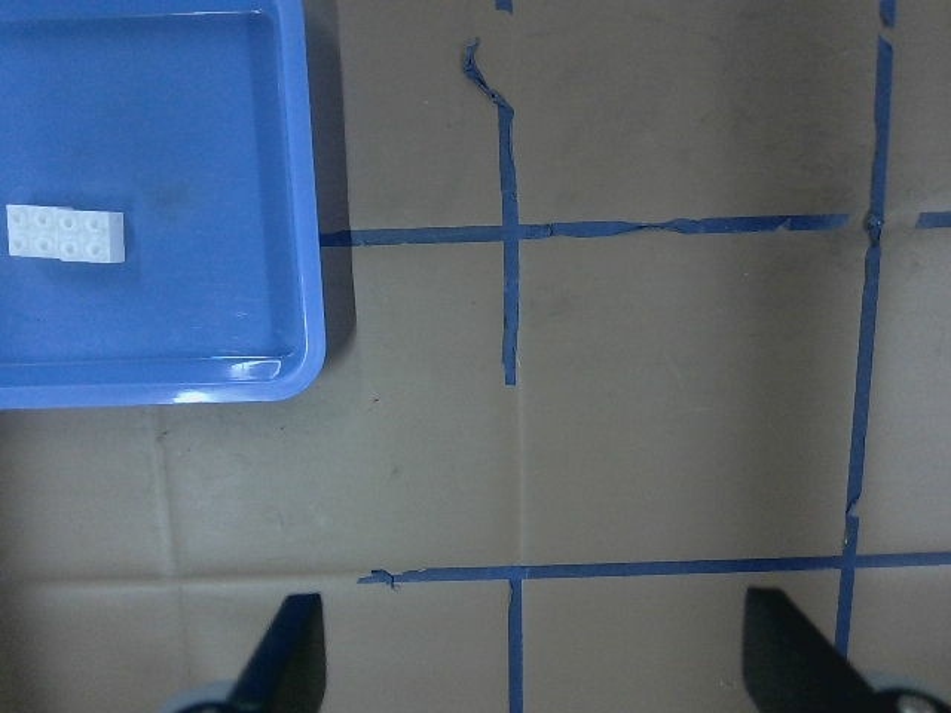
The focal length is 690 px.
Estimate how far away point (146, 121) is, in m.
0.44
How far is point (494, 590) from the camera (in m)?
0.50
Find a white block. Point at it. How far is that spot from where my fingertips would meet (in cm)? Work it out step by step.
Where the fingertips would meet: at (529, 605), depth ≈ 16.0 cm
White block: at (57, 233), depth ≈ 43.0 cm
Ahead = object depth - fingertip depth = 43.0 - 16.0 = 27.0 cm
Right of the fingertips ≈ -27.5 cm
Down from the fingertips ≈ -13.4 cm
Straight-line distance = √(ahead² + right² + down²) = √(27.0² + (-27.5)² + (-13.4)²) = 40.8 cm
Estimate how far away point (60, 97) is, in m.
0.43
